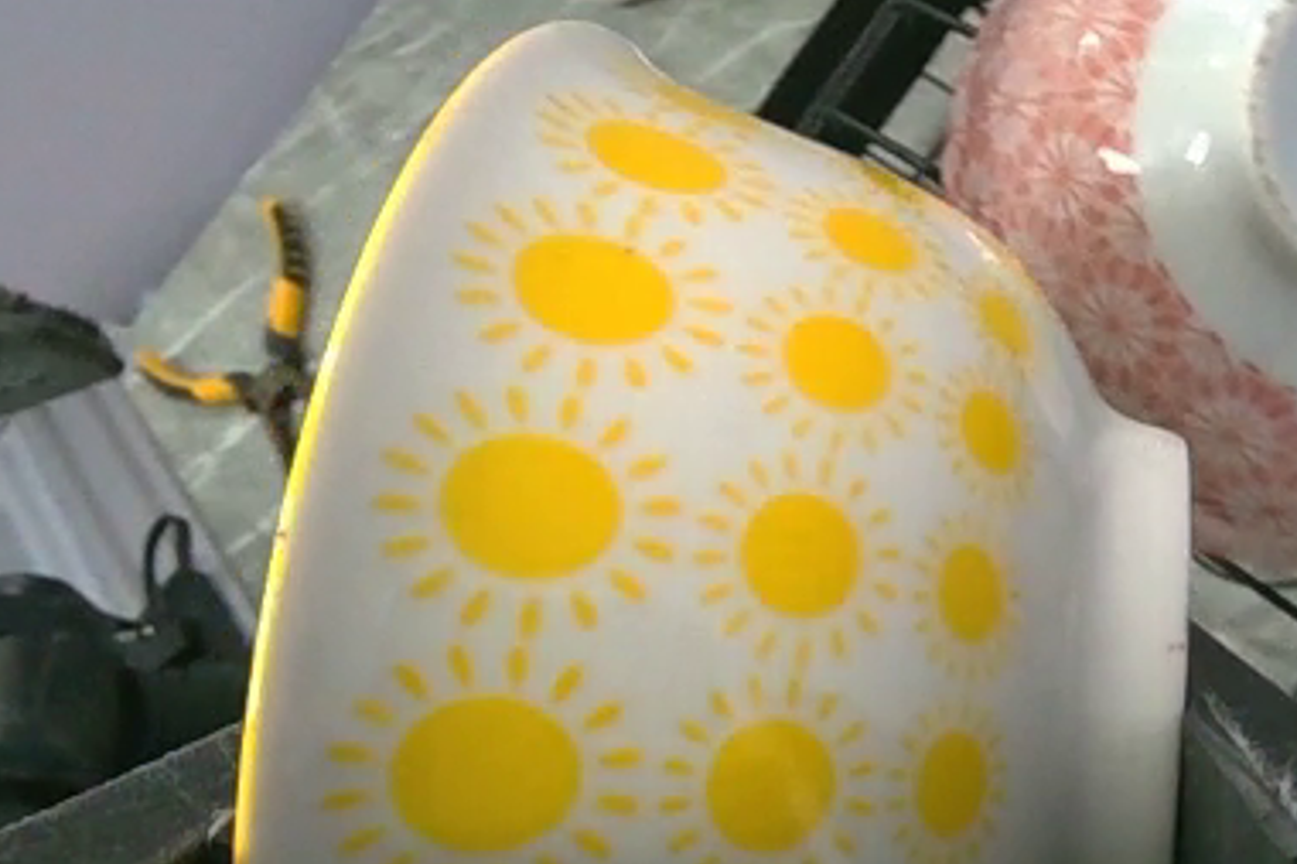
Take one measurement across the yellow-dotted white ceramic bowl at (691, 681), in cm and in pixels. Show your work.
True span ≈ 6.1 cm
Edge pixels: (259, 628), (1181, 696)
Span in the image = sqrt((1181 - 259)^2 + (696 - 628)^2) = 925 px
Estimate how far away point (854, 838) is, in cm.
8.9
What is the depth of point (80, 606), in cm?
54.1
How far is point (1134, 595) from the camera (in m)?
0.11
